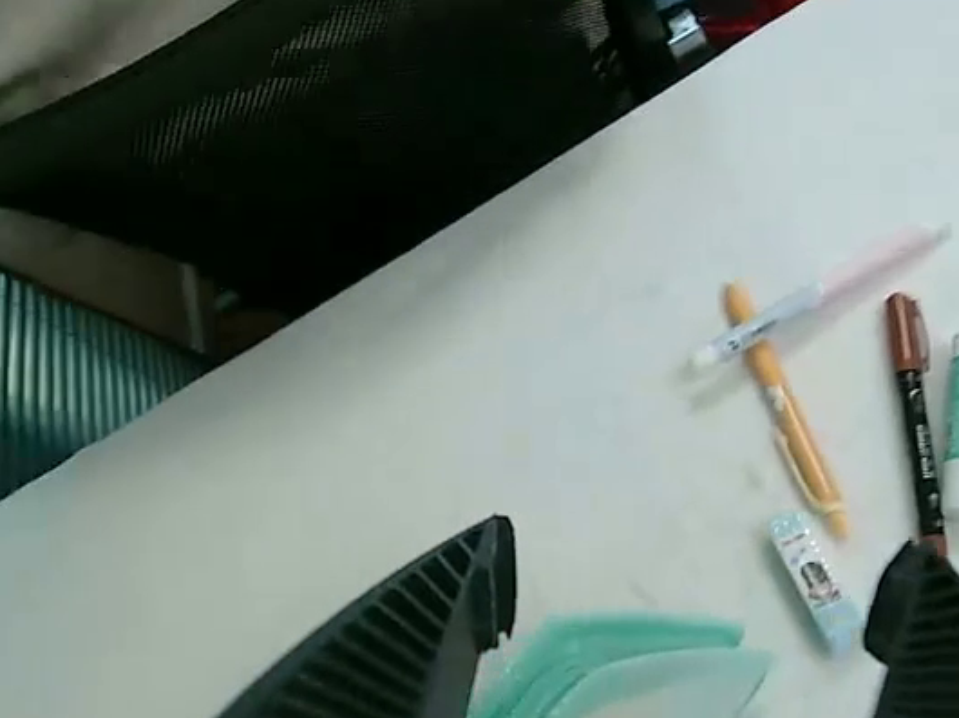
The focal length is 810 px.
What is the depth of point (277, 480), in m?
0.491
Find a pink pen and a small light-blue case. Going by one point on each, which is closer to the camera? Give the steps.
Pink pen: at (833, 290), depth: about 39.6 cm
Small light-blue case: at (813, 574), depth: about 35.0 cm
Depths: 35.0 < 39.6
Answer: small light-blue case
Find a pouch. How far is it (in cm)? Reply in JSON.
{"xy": [598, 715], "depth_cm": 36.7}
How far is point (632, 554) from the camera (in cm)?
39.0
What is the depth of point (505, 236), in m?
0.495
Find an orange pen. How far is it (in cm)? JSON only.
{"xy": [788, 416], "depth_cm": 37.5}
